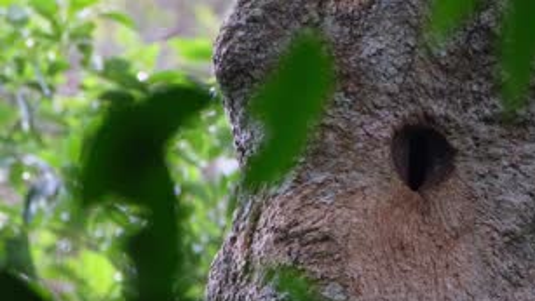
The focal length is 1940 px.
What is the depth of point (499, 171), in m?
2.386
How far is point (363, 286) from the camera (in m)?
2.260
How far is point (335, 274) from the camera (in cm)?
225.7
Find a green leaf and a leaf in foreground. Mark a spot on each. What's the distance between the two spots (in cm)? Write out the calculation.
Green leaf: pixel (291, 107), depth ≈ 135.3 cm
Leaf in foreground: pixel (136, 145), depth ≈ 132.4 cm
Gap across the image ≈ 10.8 cm
Depth gap = 135.3 - 132.4 = 2.9 cm
Total distance = √(gap across the image² + depth gap²) = √(10.8² + 2.9²) = 11.2 cm
